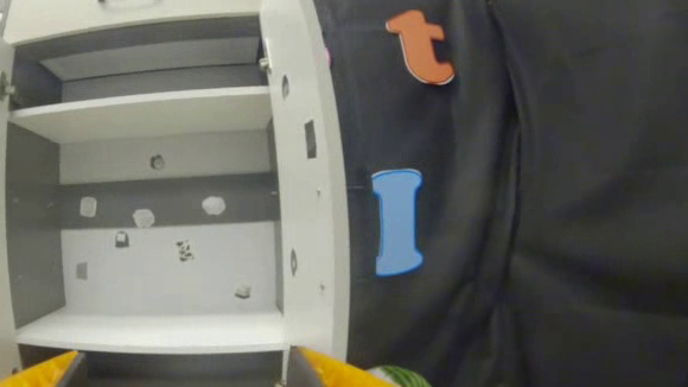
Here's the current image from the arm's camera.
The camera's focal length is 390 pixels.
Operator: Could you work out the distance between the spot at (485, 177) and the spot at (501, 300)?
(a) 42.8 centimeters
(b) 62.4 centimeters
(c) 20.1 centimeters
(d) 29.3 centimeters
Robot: a
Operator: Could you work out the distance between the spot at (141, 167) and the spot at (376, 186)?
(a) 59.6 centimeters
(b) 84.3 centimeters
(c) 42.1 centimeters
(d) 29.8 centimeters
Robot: a
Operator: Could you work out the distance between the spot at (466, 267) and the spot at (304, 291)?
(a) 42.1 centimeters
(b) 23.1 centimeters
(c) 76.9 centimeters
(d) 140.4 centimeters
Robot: c
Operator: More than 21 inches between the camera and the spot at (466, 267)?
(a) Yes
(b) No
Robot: a
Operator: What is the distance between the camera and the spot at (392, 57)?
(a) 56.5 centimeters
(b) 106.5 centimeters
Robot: b
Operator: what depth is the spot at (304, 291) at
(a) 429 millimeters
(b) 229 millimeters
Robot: a
